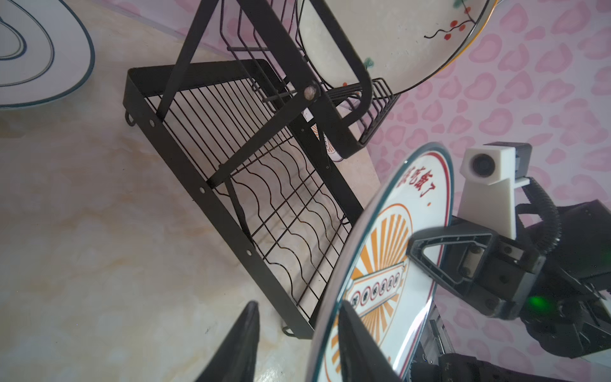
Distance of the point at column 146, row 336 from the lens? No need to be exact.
23 centimetres
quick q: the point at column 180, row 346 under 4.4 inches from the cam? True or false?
false
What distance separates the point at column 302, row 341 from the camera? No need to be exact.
35 centimetres
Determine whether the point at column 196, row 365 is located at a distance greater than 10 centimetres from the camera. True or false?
true
